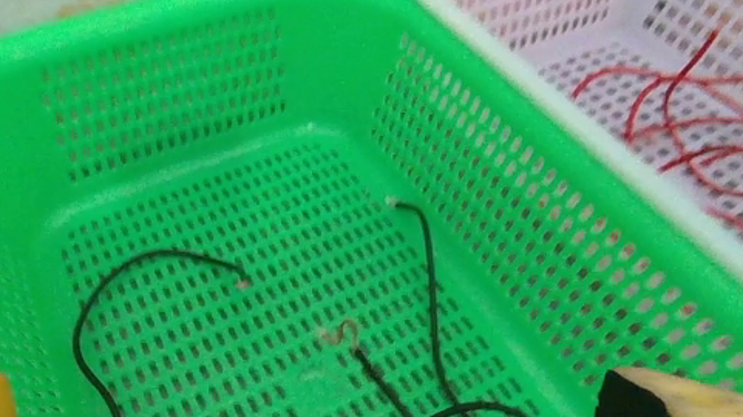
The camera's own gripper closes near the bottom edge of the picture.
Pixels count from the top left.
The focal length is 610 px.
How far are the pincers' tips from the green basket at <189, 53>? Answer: ~257 millimetres
